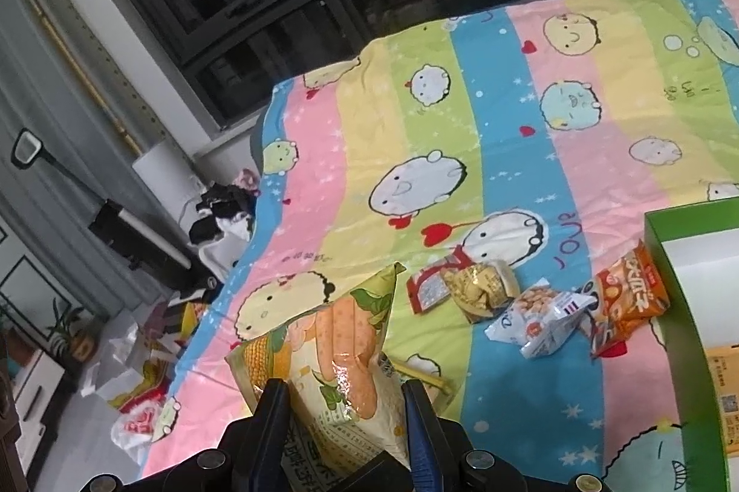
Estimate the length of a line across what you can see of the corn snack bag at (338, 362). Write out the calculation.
Real size ~ 4.7 cm
Opposite edges: (311, 310), (385, 449)
Size in pixels = sqrt((385 - 311)**2 + (449 - 310)**2) = 157 px
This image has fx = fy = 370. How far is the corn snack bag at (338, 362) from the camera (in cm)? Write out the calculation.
Distance = focal length * real size / size in pixels = 370 * 4.7 / 157 = 11.1 cm
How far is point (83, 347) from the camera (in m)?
1.824
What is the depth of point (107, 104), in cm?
105.2
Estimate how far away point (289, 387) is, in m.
0.116
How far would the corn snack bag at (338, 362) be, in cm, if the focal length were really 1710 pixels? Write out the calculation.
Distance = focal length * real size / size in pixels = 1710 * 4.7 / 157 = 51.2 cm
